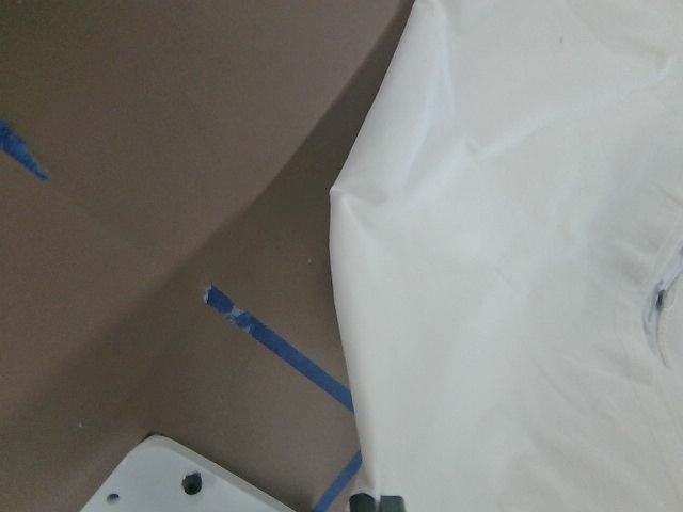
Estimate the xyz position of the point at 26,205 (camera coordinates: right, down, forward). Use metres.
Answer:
(-0.167, -0.028, 0.262)

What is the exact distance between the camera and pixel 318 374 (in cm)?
33.6

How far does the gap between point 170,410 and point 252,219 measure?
5.08 inches

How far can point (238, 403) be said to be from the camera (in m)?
0.322

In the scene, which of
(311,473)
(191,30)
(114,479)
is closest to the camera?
(191,30)

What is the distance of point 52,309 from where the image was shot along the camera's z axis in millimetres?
275

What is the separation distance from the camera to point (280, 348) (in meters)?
0.324

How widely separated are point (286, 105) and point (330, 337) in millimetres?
152

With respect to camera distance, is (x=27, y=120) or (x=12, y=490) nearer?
(x=27, y=120)

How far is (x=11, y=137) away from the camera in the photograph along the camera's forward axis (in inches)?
10.02

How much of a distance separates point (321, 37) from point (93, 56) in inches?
5.06

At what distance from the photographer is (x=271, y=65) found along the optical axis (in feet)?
0.967

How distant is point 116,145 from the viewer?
273mm

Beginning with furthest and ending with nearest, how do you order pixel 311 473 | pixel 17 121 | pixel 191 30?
pixel 311 473
pixel 191 30
pixel 17 121

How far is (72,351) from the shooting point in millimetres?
282

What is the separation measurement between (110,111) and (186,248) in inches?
3.33

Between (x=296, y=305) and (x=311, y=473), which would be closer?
(x=296, y=305)

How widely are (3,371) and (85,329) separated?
4.7 cm

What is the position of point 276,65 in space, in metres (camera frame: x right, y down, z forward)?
(-0.039, -0.115, 0.296)

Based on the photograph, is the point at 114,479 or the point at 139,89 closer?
the point at 139,89

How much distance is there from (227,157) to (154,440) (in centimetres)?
17.7

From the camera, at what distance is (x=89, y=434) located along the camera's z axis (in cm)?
29.3

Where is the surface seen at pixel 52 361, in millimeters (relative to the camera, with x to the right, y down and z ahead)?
(-163, 58, 279)
